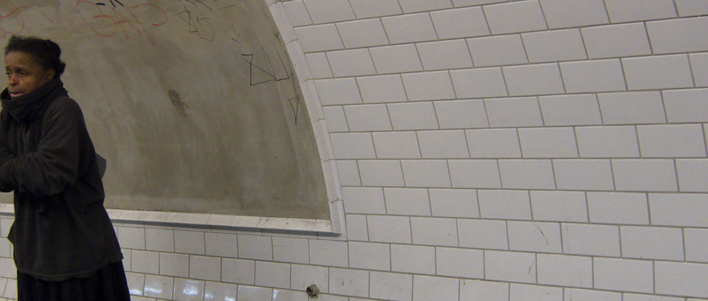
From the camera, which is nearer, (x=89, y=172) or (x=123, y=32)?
(x=89, y=172)

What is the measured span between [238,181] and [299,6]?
3.96 ft

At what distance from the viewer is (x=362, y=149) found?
169 inches

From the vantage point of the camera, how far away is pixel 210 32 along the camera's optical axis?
4.58 meters

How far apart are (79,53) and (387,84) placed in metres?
2.17

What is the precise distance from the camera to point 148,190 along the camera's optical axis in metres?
5.38

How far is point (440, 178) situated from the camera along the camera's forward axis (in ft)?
13.5

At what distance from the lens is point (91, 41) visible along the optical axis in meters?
5.14

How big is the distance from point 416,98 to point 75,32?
229cm

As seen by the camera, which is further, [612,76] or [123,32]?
[123,32]

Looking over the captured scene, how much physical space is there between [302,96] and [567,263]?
1485 millimetres

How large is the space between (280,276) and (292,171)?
1.86ft

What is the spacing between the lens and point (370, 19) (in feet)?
13.1

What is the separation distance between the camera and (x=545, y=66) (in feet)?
12.1

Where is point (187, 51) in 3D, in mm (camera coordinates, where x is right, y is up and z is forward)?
(-901, 540, 4759)

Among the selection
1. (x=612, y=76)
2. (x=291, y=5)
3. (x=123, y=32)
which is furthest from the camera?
(x=123, y=32)

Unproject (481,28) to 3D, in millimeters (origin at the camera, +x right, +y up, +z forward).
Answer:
(521, 501, 3738)

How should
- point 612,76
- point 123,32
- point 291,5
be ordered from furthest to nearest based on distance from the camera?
point 123,32, point 291,5, point 612,76

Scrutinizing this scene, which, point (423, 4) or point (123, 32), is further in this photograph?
point (123, 32)

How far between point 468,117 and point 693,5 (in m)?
1.01

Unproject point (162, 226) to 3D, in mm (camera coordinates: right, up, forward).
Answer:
(-1149, -455, 5208)

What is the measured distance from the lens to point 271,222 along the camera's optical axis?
4.72 m

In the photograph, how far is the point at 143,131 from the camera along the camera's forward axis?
210 inches
